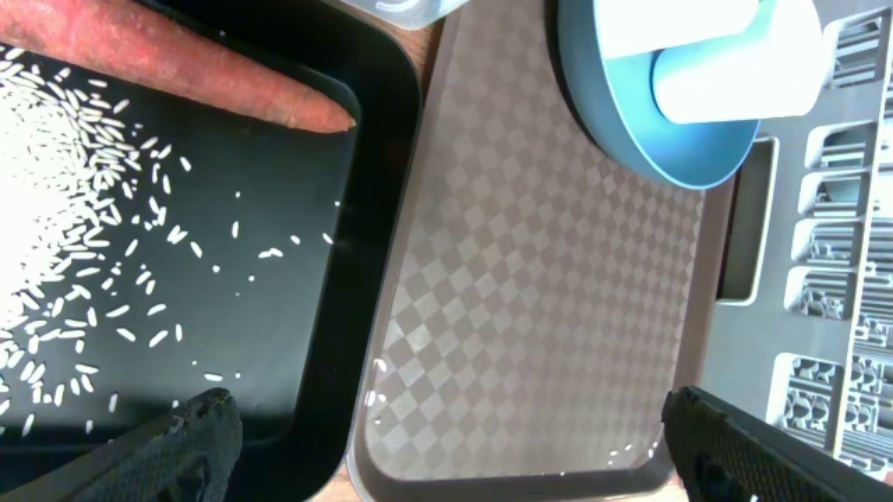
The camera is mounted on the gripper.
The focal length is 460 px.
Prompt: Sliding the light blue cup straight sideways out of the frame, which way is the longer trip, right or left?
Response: left

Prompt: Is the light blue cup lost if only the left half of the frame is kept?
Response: yes

